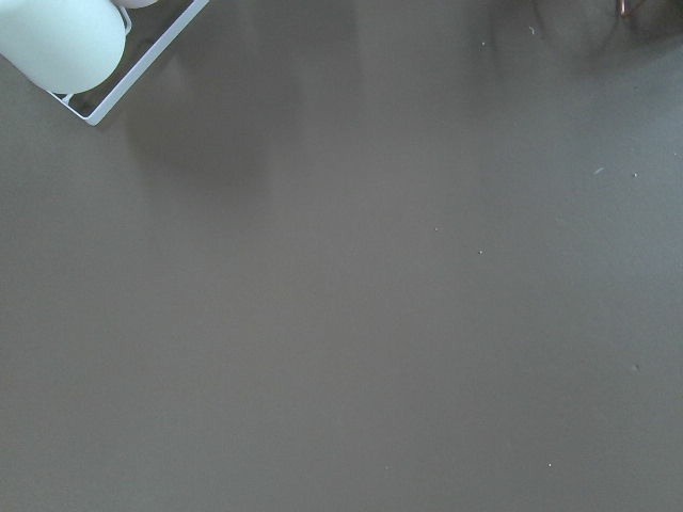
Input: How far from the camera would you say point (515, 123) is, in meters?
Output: 0.426
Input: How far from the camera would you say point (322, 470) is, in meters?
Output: 0.391
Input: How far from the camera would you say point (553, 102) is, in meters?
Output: 0.429
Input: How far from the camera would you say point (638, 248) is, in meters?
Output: 0.422
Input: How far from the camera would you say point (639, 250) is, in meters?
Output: 0.422
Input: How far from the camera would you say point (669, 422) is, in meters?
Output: 0.410
